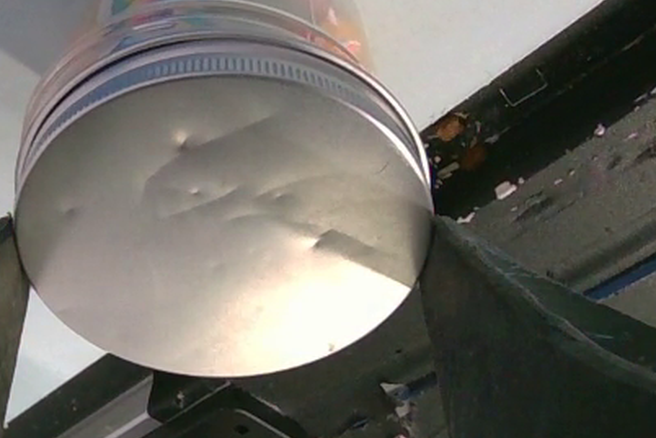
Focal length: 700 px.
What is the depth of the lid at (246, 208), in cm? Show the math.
True size ≈ 7.6 cm
Opposite edges: (17, 208), (429, 208)
Size in the image = 429 - 17 = 412 px
Distance = focal length × true size / size in the image = 700 × 7.6 / 412 = 12.9 cm
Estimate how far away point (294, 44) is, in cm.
11.9
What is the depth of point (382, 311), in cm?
14.8
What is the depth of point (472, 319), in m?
0.109
